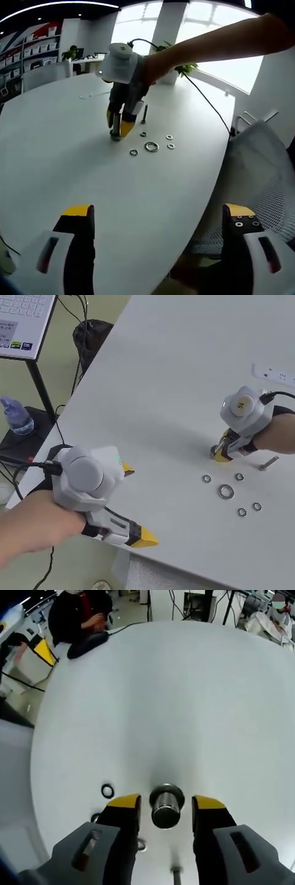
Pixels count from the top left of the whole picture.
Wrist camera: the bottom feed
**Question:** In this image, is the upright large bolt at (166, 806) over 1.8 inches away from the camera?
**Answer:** Yes

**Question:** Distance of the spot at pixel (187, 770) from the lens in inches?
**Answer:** 5.5 inches

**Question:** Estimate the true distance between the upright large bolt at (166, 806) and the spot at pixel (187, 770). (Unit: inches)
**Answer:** 2.9 inches

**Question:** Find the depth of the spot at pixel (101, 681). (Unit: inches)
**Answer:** 7.7 inches

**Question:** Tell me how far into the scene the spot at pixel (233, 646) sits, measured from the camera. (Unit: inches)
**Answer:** 7.3 inches

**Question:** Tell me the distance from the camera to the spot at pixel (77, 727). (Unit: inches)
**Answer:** 7.0 inches

